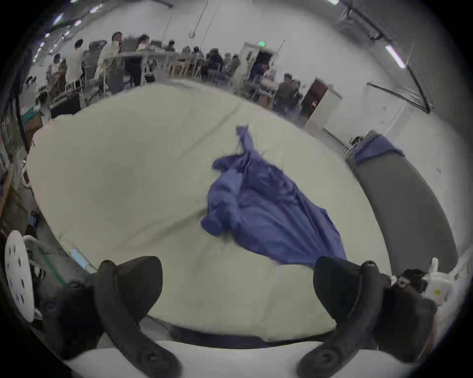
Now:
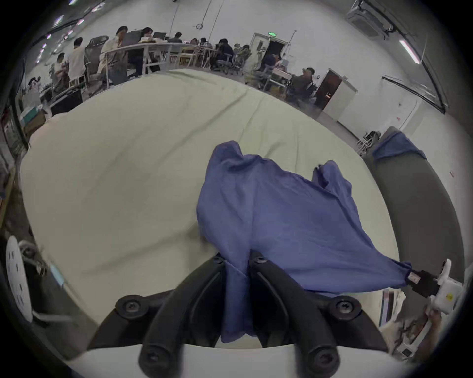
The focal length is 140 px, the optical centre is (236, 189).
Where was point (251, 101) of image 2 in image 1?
[243, 112]
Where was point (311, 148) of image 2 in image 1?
[295, 153]
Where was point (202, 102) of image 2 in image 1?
[203, 113]
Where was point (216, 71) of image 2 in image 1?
[207, 81]
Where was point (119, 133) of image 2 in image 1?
[136, 136]
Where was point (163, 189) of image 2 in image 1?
[184, 181]
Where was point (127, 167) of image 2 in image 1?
[150, 164]
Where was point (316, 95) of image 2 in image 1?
[302, 104]
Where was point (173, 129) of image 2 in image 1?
[184, 135]
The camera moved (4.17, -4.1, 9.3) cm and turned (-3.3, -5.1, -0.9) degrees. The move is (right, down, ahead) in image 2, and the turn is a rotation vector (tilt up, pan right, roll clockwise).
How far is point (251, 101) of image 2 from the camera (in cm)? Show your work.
Same point in image 1: (243, 112)
Lens distortion: too large to triangulate
Estimated depth ~ 68.0 cm
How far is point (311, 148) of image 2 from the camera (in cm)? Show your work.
Same point in image 1: (295, 153)
Lens distortion: too large to triangulate
Estimated depth ~ 56.8 cm
